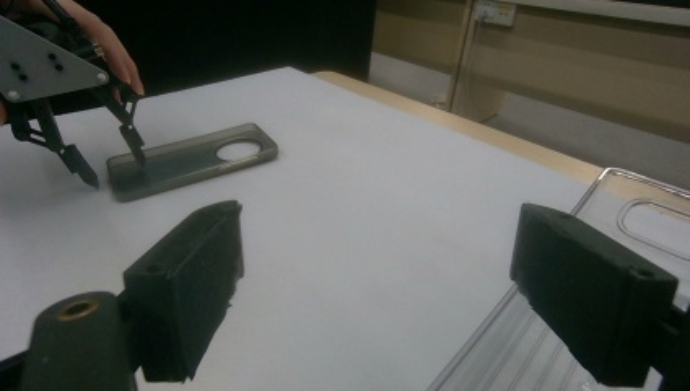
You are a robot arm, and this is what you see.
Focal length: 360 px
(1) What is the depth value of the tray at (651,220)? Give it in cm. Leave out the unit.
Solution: 32.2
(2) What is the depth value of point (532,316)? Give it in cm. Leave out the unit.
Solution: 23.2
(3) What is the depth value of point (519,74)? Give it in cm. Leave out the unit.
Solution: 155.6
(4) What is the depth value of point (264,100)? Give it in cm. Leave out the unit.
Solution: 52.9
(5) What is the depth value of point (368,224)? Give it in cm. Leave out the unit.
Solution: 30.8
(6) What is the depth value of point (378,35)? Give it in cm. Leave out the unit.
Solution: 199.8
